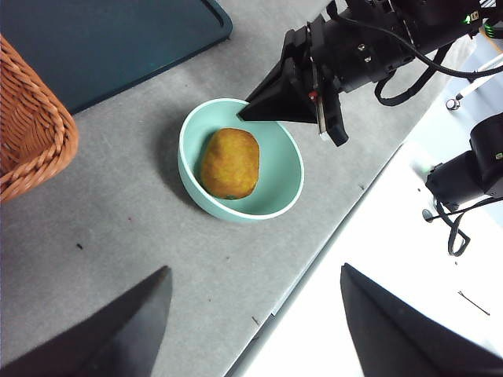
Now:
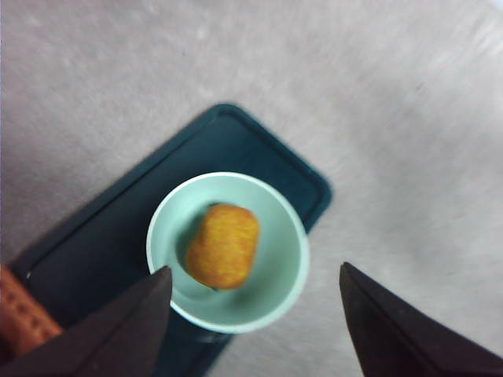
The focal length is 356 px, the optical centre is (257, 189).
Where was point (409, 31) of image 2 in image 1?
out of view
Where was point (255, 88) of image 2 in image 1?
out of view
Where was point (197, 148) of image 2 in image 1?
out of view
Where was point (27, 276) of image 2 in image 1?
out of view
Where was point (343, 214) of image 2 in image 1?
[240, 48]
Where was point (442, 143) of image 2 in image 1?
hidden
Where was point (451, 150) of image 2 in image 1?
hidden
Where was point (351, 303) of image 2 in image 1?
on the gripper
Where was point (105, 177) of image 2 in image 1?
out of view
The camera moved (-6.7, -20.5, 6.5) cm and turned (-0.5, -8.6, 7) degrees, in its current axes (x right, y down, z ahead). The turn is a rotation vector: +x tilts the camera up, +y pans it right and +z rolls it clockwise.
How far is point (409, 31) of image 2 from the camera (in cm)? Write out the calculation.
Same point in image 1: out of view, so can't triangulate
Depth by eye ≈ 55.7 cm
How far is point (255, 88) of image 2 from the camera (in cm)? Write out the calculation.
Same point in image 1: out of view, so can't triangulate
Depth by eye ≈ 42.2 cm
